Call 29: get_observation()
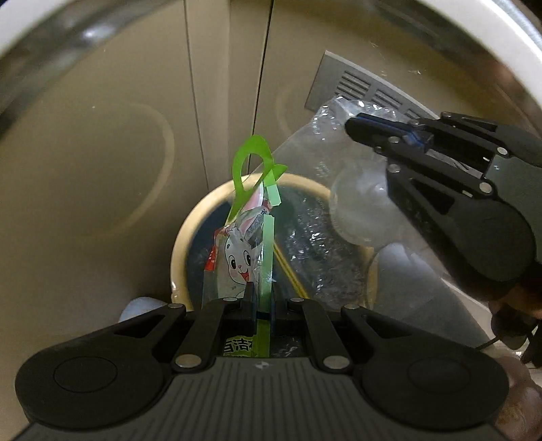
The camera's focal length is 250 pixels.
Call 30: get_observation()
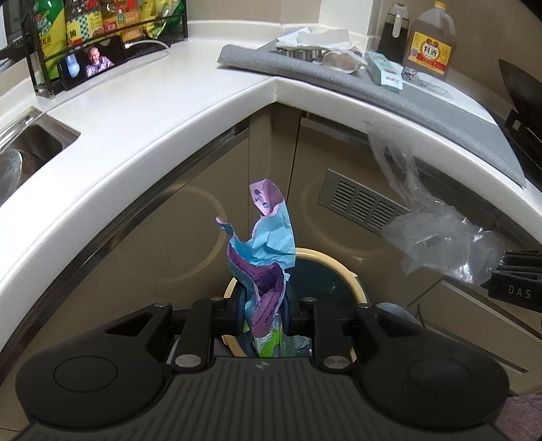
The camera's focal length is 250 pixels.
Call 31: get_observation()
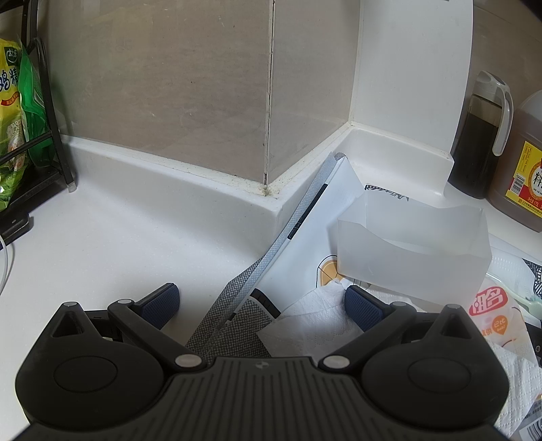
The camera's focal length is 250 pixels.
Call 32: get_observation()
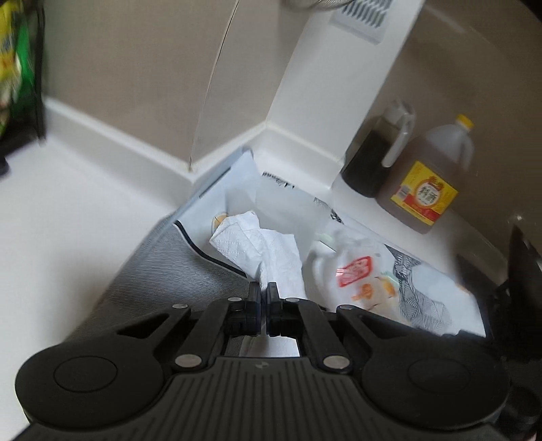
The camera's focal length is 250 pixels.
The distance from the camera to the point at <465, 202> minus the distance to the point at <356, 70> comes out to 17.0 cm.
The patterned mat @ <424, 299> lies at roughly 29.2 cm from the camera.
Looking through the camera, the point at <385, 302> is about 17.4 cm away.
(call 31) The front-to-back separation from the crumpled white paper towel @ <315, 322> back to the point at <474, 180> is 15.2 cm.
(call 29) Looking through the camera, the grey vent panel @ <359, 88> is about 21.3 cm away.
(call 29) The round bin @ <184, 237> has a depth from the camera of 32.2 cm.
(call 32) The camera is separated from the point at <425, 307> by 28.3 cm.
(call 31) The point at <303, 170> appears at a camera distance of 18.3 cm.
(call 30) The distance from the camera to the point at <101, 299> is 22.3 cm.
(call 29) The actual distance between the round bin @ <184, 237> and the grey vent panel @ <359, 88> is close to 27.4 cm.
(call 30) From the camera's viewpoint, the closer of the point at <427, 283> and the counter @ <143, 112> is the counter @ <143, 112>.
